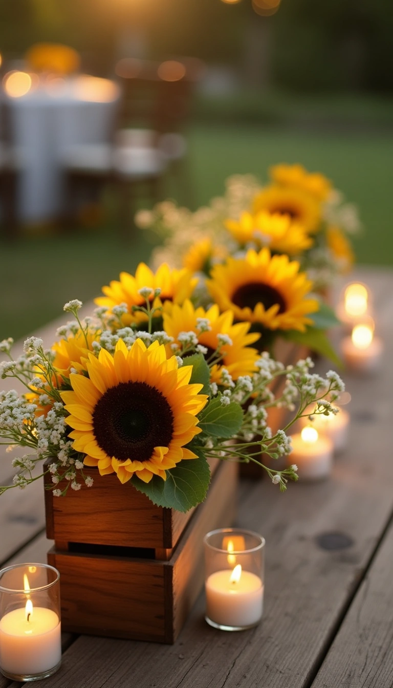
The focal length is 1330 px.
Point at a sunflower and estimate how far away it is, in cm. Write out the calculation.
Location: (134, 412)
Edge pixels: (105, 474), (161, 345)
Apparent span = √((161 - 105)² + (474 - 345)²) = 141 px
Physical span ≈ 11.2 cm
Distance = focal length · physical span / apparent span = 1330 · 11.2 / 141 = 105.6 cm
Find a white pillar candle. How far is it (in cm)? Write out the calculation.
Location: (234, 598)
Edge pixels: (208, 578), (260, 618)
Apparent span = √((260 - 208)² + (618 - 578)²) = 66 px
Physical span ≈ 5.7 cm
Distance = focal length · physical span / apparent span = 1330 · 5.7 / 66 = 114.9 cm
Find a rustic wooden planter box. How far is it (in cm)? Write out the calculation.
Location: (132, 556)
Edge pixels: (61, 595), (235, 496)
Apparent span = √((235 - 61)² + (595 - 496)²) = 200 px
Physical span ≈ 16.9 cm
Distance = focal length · physical span / apparent span = 1330 · 16.9 / 200 = 112.4 cm
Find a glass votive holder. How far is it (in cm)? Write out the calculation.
Location: (234, 578)
Edge pixels: (234, 528), (234, 629)
Apparent span = 629 - 528 = 101 px
Physical span ≈ 8.8 cm
Distance = focal length · physical span / apparent span = 1330 · 8.8 / 101 = 115.9 cm
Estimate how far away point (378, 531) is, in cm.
132.2
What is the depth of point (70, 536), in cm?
111.7
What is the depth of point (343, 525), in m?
1.336
